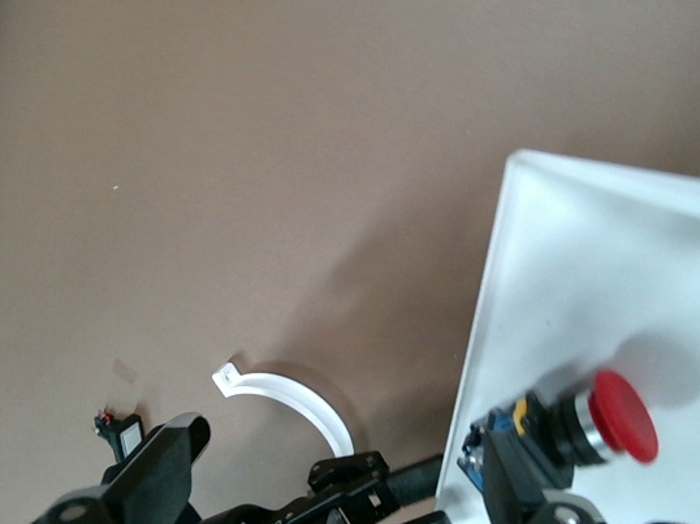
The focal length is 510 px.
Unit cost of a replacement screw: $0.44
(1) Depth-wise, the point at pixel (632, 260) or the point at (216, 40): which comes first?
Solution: the point at pixel (632, 260)
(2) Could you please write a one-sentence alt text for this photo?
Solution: A red push button sits over a white tray-like surface, beside a curved white piece and black mechanical parts on a brownish surface.
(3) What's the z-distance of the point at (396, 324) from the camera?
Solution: 41.8cm
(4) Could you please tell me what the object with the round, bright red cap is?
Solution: A push button
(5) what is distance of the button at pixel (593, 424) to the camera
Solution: 19.7cm
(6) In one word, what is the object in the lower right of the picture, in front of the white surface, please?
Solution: Button
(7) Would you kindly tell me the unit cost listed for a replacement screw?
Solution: $0.44
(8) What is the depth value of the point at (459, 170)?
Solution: 35.1cm
